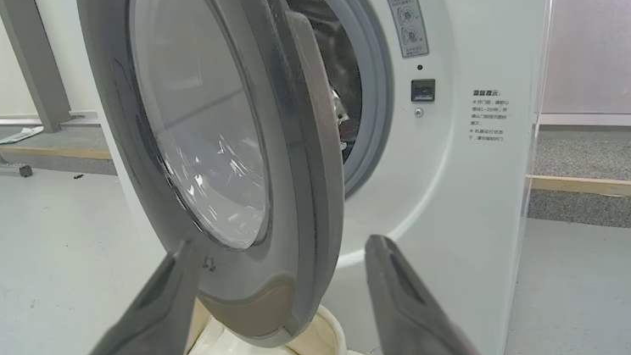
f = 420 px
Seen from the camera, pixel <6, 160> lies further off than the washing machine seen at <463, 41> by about 61.9 inches.
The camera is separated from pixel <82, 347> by 32.3 inches.
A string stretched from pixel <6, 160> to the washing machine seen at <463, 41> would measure 90.5 inches.
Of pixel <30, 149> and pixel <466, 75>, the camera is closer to pixel <466, 75>.
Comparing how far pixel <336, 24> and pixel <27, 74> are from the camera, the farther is pixel <27, 74>.
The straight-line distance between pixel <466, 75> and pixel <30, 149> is 83.6 inches.
